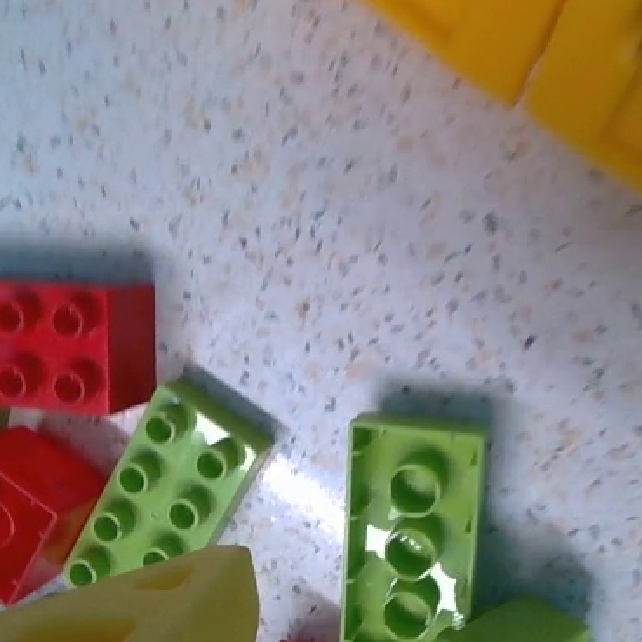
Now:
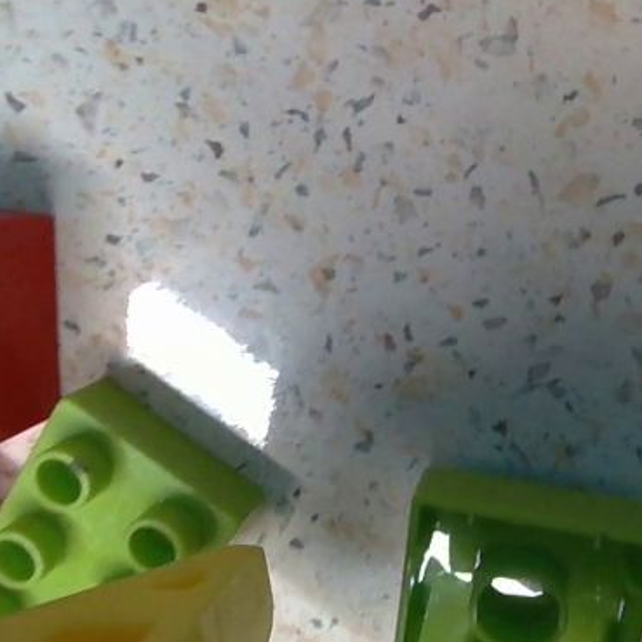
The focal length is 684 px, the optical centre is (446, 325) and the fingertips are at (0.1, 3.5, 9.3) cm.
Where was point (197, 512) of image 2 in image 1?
[235, 447]
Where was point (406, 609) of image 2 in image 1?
[350, 493]
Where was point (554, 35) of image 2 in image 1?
[414, 173]
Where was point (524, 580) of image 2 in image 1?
[420, 473]
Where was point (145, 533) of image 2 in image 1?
[206, 457]
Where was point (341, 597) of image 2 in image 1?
[322, 506]
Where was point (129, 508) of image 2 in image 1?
[196, 447]
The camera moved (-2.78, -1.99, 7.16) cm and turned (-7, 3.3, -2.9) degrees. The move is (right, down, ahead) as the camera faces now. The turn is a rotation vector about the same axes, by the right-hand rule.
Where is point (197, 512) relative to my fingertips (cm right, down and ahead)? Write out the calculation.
Same point in image 1: (235, 447)
Lens distortion: small
Without the rotation = (235, 447) rotated by (7, -3.3, 2.9) degrees = (190, 352)
Disparity in y = 352 - 512 = -160 px
Pixels from centre = 352 - 325 = 27 px
Depth = (focal length * move down - pixels from centre * move ahead) / disparity = (684 * (-1.99) - 27 * 7.16) / (-160) = (-1361.16 - 193.32) / (-160) = -1554.48 / (-160) = 9.7 cm
Right of the camera = (x - centre x) * depth / focal length = (197 - 446) * 9.7 / 684 = -3.5 cm
Down from the camera = (y - centre y) * depth / focal length = (512 - 325) * 9.7 / 684 = 2.7 cm
From the fingertips = (right, down, depth) - fingertips = (-3.5, 2.7, 9.7) - (0.1, 3.5, 9.3) = (-3.6, -0.8, 0.4) cm
If I closed now, would that point be between the fingertips? maybe
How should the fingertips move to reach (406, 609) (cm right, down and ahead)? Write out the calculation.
Same point in image 1: (350, 493)
Lens distortion: small
Without the rotation = (350, 493) rotated by (7, -3.3, 2.9) degrees = (306, 402)
Disparity in y = 402 - 609 = -207 px
Pixels from centre = 402 - 325 = 77 px
Depth = (focal length * move down - pixels from centre * move ahead) / disparity = (684 * (-1.99) - 77 * 7.16) / (-207) = (-1361.16 - 551.32) / (-207) = -1912.48 / (-207) = 9.2 cm
Right of the camera = (x - centre x) * depth / focal length = (406 - 446) * 9.2 / 684 = -0.5 cm
Down from the camera = (y - centre y) * depth / focal length = (609 - 325) * 9.2 / 684 = 3.8 cm
From the fingertips = (right, down, depth) - fingertips = (-0.5, 3.8, 9.2) - (0.1, 3.5, 9.3) = (-0.6, 0.3, -0.1) cm
If I closed now, would that point be between the fingertips? yes
